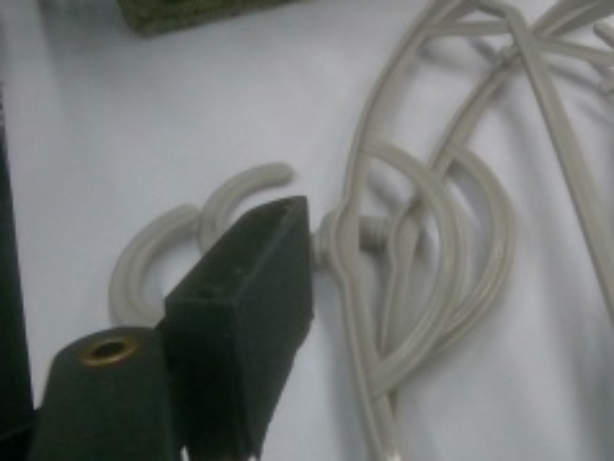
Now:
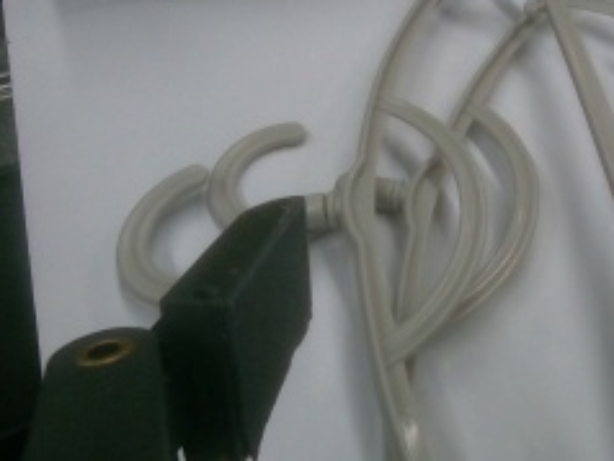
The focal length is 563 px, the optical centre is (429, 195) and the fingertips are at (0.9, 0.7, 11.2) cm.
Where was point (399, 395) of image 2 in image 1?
[383, 426]
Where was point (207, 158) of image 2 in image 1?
[198, 197]
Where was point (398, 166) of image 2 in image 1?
[381, 205]
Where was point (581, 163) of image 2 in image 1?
[554, 201]
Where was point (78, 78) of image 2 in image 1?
[70, 116]
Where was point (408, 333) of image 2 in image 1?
[392, 366]
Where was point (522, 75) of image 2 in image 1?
[498, 117]
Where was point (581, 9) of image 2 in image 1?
[554, 52]
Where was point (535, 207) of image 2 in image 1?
[511, 243]
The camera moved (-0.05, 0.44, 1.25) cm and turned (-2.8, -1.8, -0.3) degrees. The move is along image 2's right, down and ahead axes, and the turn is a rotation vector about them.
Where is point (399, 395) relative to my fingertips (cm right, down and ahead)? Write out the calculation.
Same point in image 1: (383, 426)
Lens distortion: small
With the camera's turn undone = (383, 426) rotated by (2.8, 1.8, 0.3) degrees = (400, 394)
Shift in x = 400 - 399 = 1 px, too small to triangulate
Depth by eye ≈ 18.2 cm
Right of the camera = (x - centre x) * depth / focal length = (399 - 429) * 18.2 / 563 = -1.0 cm
Down from the camera = (y - centre y) * depth / focal length = (395 - 195) * 18.2 / 563 = 6.5 cm
Offset = (right, down, depth) - fingertips = (-1.0, 6.5, 18.2) - (0.9, 0.7, 11.2) = (-1.9, 5.8, 7.0) cm
Between the fingers? no
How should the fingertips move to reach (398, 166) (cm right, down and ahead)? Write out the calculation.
Same point in image 1: (381, 205)
Lens distortion: small, but the point shifts too little to triangulate reliably
Depth by eye ≈ 24.7 cm
Right of the camera = (x - centre x) * depth / focal length = (398 - 429) * 24.7 / 563 = -1.4 cm
Down from the camera = (y - centre y) * depth / focal length = (166 - 195) * 24.7 / 563 = -1.3 cm
Offset = (right, down, depth) - fingertips = (-1.4, -1.3, 24.7) - (0.9, 0.7, 11.2) = (-2.3, -2.0, 13.5) cm
Between the fingers? no
